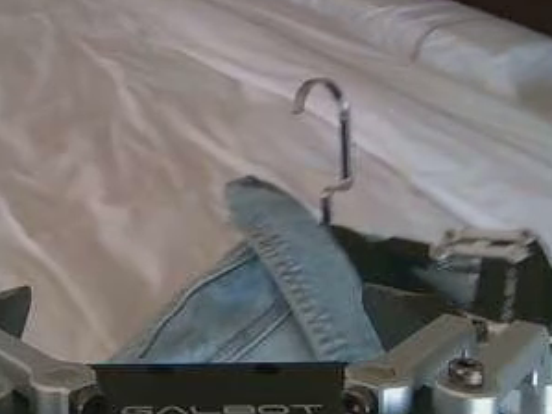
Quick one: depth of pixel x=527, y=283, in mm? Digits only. 480
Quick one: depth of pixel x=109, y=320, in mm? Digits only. 659
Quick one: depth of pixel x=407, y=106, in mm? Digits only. 1230
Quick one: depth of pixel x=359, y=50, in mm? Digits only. 1449
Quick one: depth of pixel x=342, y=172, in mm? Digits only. 1054
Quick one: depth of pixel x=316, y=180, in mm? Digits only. 1030
